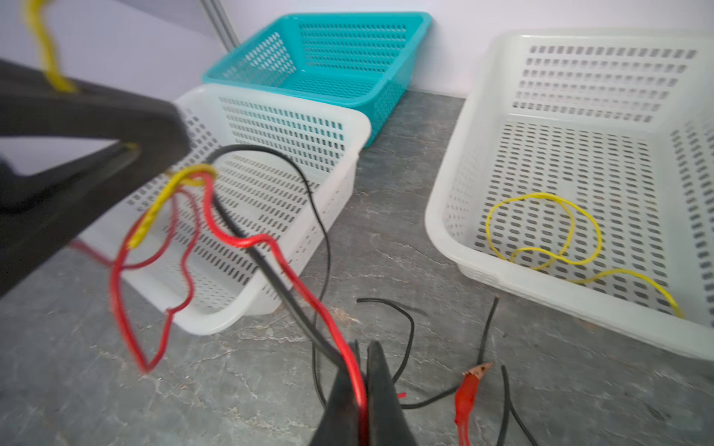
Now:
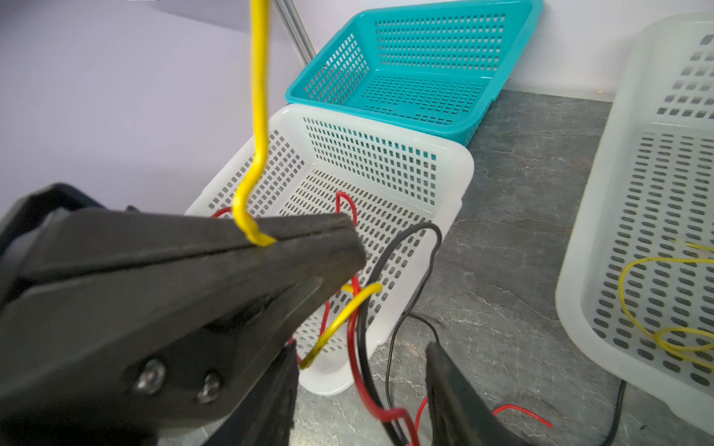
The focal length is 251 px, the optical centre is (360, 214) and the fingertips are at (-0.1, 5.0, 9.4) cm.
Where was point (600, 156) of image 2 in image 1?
[460, 117]
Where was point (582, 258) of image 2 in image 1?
[444, 184]
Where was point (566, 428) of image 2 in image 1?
[450, 349]
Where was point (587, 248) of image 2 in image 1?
[449, 176]
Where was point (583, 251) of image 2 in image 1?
[445, 179]
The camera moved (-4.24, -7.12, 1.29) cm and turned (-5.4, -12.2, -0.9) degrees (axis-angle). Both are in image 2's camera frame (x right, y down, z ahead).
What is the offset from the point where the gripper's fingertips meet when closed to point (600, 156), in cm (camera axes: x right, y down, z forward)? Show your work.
Same point in image 1: (460, 117)
Lens distortion: small
Without the rotation = (460, 117) rotated by (5.4, 12.2, 0.9) degrees = (538, 77)
Parallax in y = 77 - 156 = -79 px
Pixels from centre = 77 - 214 = -137 px
Depth = (focal length · move down - pixels from centre · move ahead) / parallax = (251 · (-7.12) - (-137) · 1.29) / (-79) = (-1787.12 - (-176.73)) / (-79) = -1610.39 / (-79) = 20.4 cm
Right of the camera ≈ 19.5 cm
Down from the camera ≈ -4.4 cm
Offset = (right, down, depth) - fingertips = (19.5, -4.4, 20.4) - (-0.1, 5.0, 9.4) = (19.6, -9.4, 11.0) cm
Is that point where the fingertips would close? no
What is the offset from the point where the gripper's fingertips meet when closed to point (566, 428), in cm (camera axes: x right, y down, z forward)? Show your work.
Same point in image 1: (450, 349)
Lens distortion: small
Without the rotation = (450, 349) rotated by (5.4, 12.2, 0.9) degrees = (508, 334)
Parallax in y = 334 - 428 = -94 px
Pixels from centre = 334 - 214 = 120 px
Depth = (focal length · move down - pixels from centre · move ahead) / parallax = (251 · (-7.12) - 120 · 1.29) / (-94) = (-1787.12 - 154.8) / (-94) = -1941.92 / (-94) = 20.7 cm
Right of the camera ≈ 17.0 cm
Down from the camera ≈ 16.7 cm
Offset = (right, down, depth) - fingertips = (17.0, 16.7, 20.7) - (-0.1, 5.0, 9.4) = (17.1, 11.7, 11.3) cm
Is that point where the fingertips would close? no
